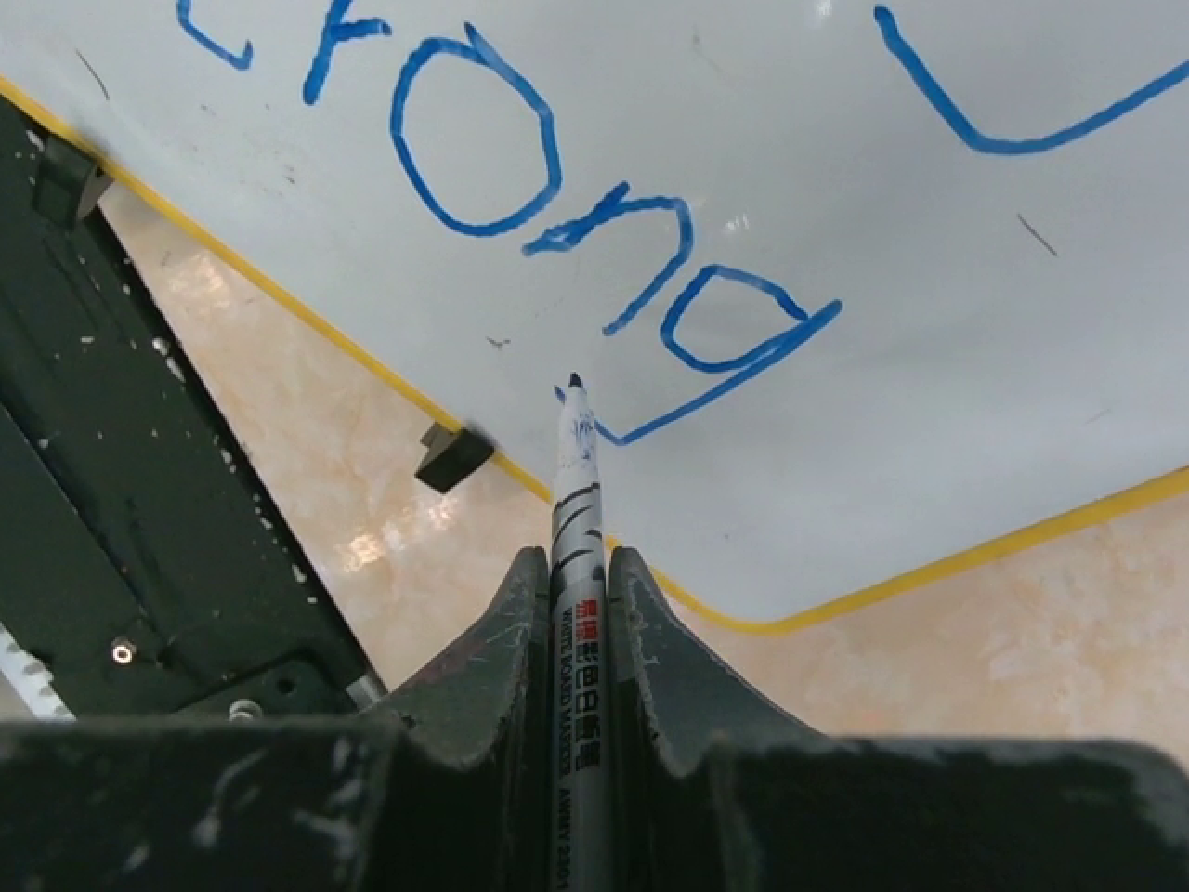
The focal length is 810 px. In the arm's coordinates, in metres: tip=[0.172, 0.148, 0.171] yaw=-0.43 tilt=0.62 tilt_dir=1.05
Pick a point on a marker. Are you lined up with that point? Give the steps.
Marker: pixel (578, 617)
Going straight down, the gripper lands at: (568, 404)
Offset right in the image ≈ -0.004 m
Offset up in the image ≈ 0.009 m (measured in the arm's xy plane; from this camera angle, the point appears below the landing spot)
Image right, in the arm's axes = (cos(yaw), sin(yaw)) = (cos(-0.43), sin(-0.43)) = (0.909, -0.417)
Image up, in the arm's axes = (-sin(yaw), cos(yaw)) = (0.417, 0.909)
Move = offset right × image right + offset up × image up = -0.004 × (0.909, -0.417) + 0.009 × (0.417, 0.909) = (0.000, 0.010) m
New position = tip + move = (0.172, 0.148) + (0.000, 0.010) = (0.172, 0.158) m
Distance to move = √(0.000² + 0.010²) = 0.010 m
Lined up (within 0.02 m)? 0.010 < 0.02, so yes
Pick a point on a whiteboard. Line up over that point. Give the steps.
Whiteboard: pixel (946, 259)
Going straight down, the gripper lands at: (568, 404)
Offset right in the image ≈ 0.073 m
Offset up in the image ≈ 0.055 m
Image right, in the arm's axes = (cos(yaw), sin(yaw)) = (cos(-0.43), sin(-0.43)) = (0.909, -0.417)
Image up, in the arm's axes = (-sin(yaw), cos(yaw)) = (0.417, 0.909)
Move = offset right × image right + offset up × image up = 0.073 × (0.909, -0.417) + 0.055 × (0.417, 0.909) = (0.089, 0.020) m
New position = tip + move = (0.172, 0.148) + (0.089, 0.020) = (0.261, 0.168) m
Distance to move = √(0.089² + 0.020²) = 0.091 m
Already lined up (within 0.02 m)? 0.091 ≥ 0.02, so no
